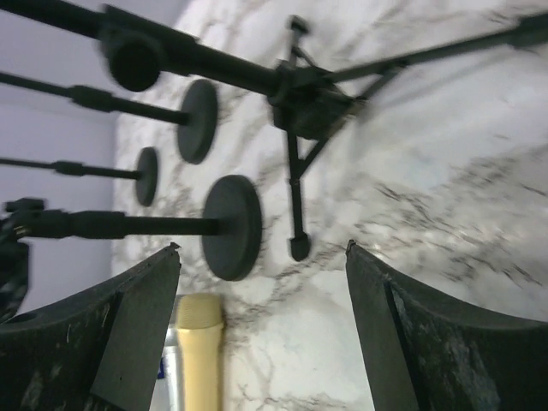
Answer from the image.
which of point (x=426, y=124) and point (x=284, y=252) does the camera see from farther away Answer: point (x=284, y=252)
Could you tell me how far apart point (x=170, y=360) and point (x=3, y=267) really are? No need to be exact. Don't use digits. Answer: two hundred fourteen millimetres
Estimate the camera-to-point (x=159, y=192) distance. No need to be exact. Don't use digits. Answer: five hundred sixty-seven millimetres
